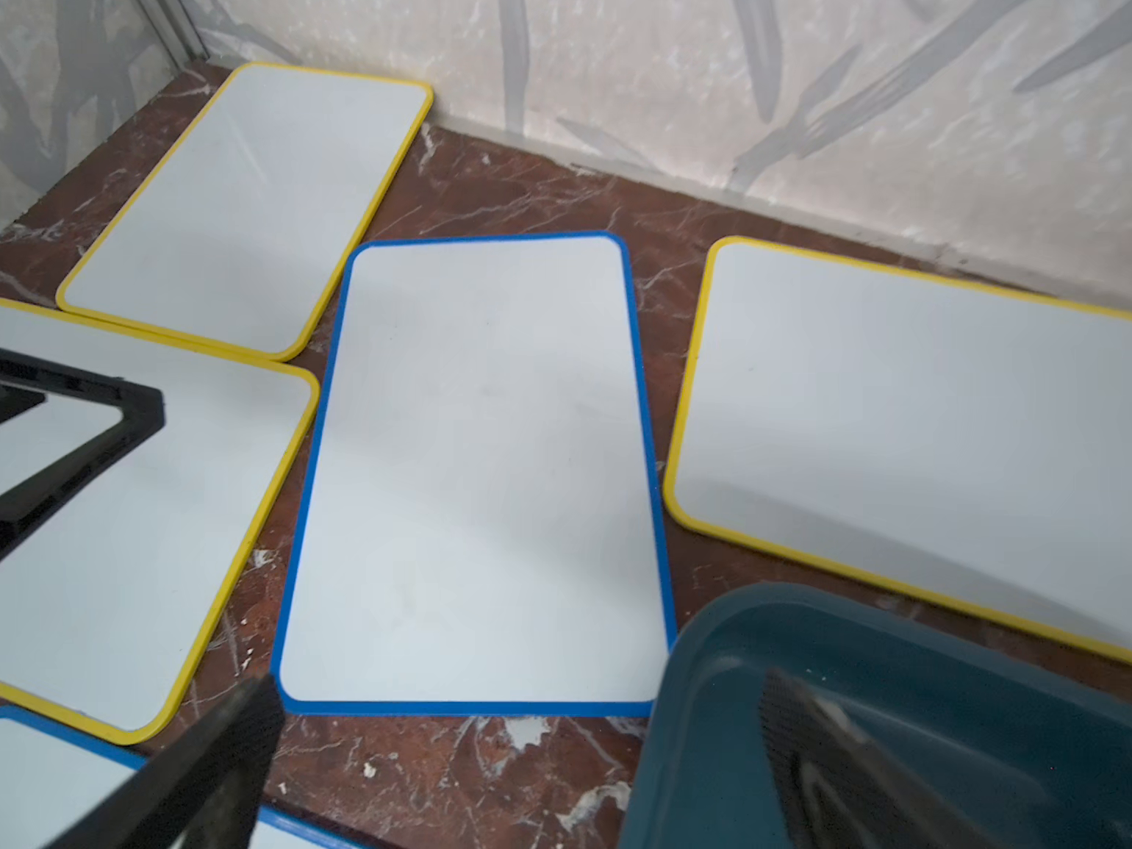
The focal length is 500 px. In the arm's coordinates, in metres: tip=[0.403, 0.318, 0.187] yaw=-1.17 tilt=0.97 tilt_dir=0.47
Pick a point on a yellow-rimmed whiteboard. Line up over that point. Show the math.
Yellow-rimmed whiteboard: pixel (962, 442)
Going straight down, the gripper lands at: (549, 704)
Error right in the image ≈ 0.246 m
Error up in the image ≈ 0.129 m
Image right, in the arm's axes = (cos(yaw), sin(yaw)) = (cos(-1.17), sin(-1.17)) = (0.390, -0.921)
Image up, in the arm's axes = (-sin(yaw), cos(yaw)) = (0.921, 0.390)
Move = error right × image right + error up × image up = 0.246 × (0.390, -0.921) + 0.129 × (0.921, 0.390) = (0.215, -0.176) m
Goal = tip + move = (0.403, 0.318) + (0.215, -0.176) = (0.618, 0.142) m
Length of the move = √(0.215² + (-0.176)²) = 0.278 m
Already lined up (within 0.02 m)? 0.278 ≥ 0.02, so no
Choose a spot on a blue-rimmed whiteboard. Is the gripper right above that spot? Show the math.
Blue-rimmed whiteboard: pixel (26, 773)
Going straight down, the gripper lands at: (549, 704)
Error right in the image ≈ -0.262 m
Error up in the image ≈ -0.032 m
Image right, in the arm's axes = (cos(yaw), sin(yaw)) = (cos(-1.17), sin(-1.17)) = (0.390, -0.921)
Image up, in the arm's axes = (-sin(yaw), cos(yaw)) = (0.921, 0.390)
Move = error right × image right + error up × image up = -0.262 × (0.390, -0.921) + (-0.032) × (0.921, 0.390) = (-0.132, 0.229) m
Goal = tip + move = (0.403, 0.318) + (-0.132, 0.229) = (0.271, 0.547) m
Length of the move = √((-0.132)² + 0.229²) = 0.264 m
Lined up (within 0.02 m)? 0.264 ≥ 0.02, so no
